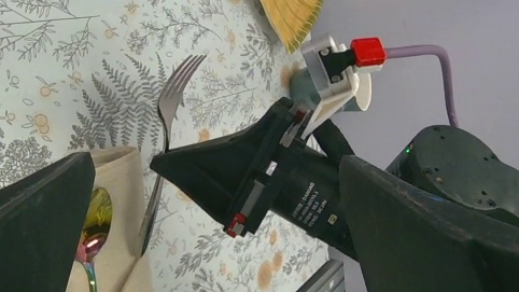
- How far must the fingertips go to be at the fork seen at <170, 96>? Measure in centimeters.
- 21.4 cm.
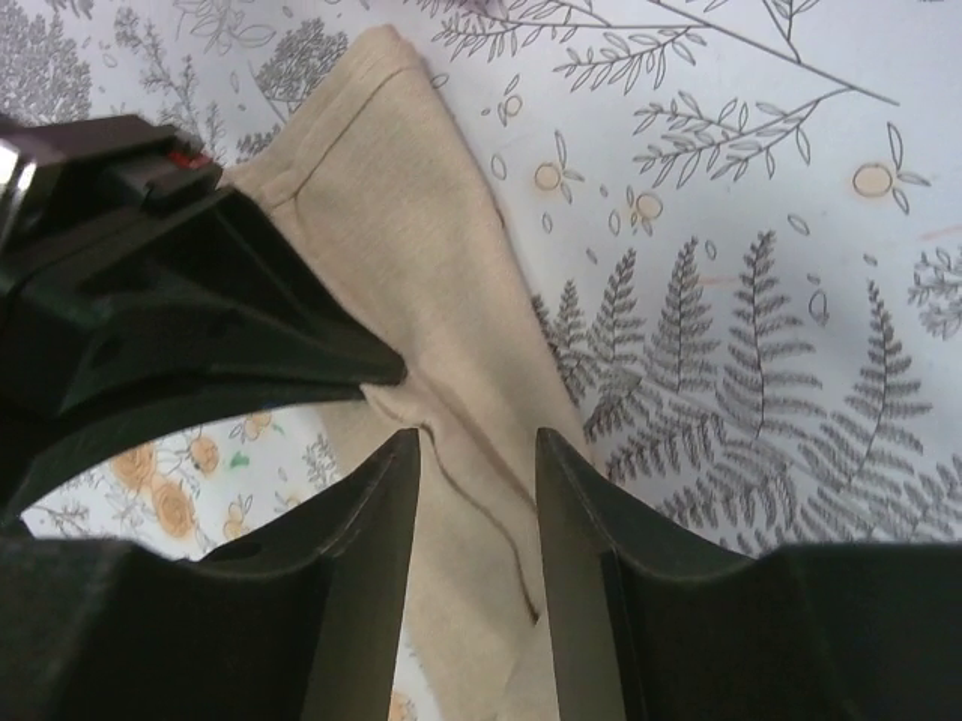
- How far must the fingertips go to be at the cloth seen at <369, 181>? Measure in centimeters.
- 10.9 cm.
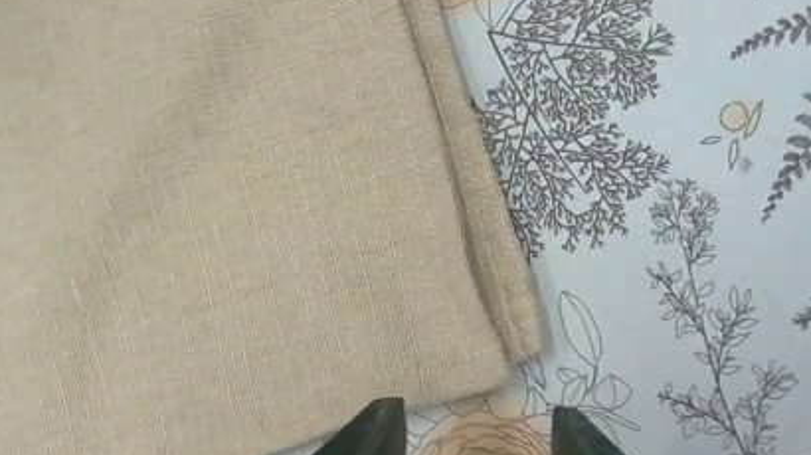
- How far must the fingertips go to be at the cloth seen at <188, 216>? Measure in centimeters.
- 10.7 cm.
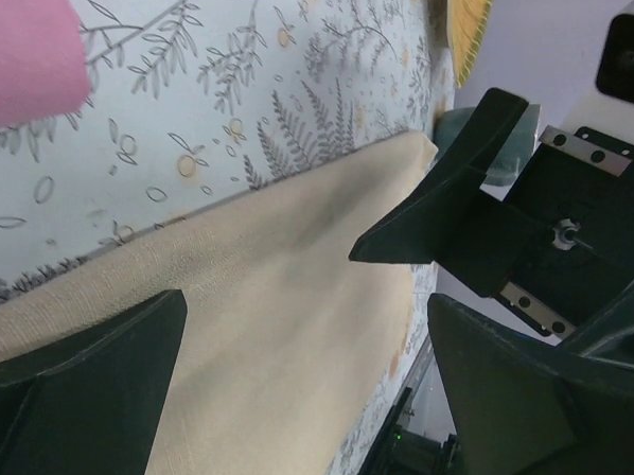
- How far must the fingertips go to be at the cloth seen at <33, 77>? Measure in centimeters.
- 10.1 cm.
